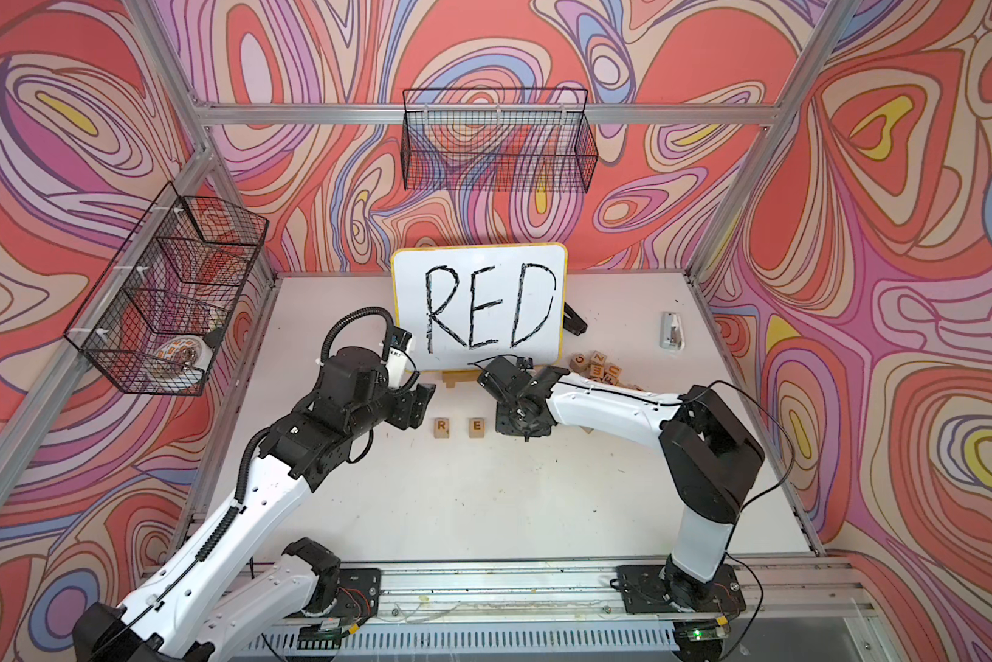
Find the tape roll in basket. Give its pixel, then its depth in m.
(180, 349), 0.743 m
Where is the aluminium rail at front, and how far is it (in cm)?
(758, 595), 67.2 cm
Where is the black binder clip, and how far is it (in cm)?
(574, 322), 109.6 cm
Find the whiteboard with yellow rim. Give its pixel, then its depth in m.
(458, 307), 0.912 m
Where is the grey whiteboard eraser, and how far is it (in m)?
(672, 326), 1.086 m
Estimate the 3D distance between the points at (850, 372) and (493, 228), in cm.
77.9
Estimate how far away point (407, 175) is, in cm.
89.4
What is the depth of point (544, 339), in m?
0.944
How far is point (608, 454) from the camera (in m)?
0.903
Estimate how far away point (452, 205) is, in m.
1.107
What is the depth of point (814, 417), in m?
0.845
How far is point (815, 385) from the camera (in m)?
0.834
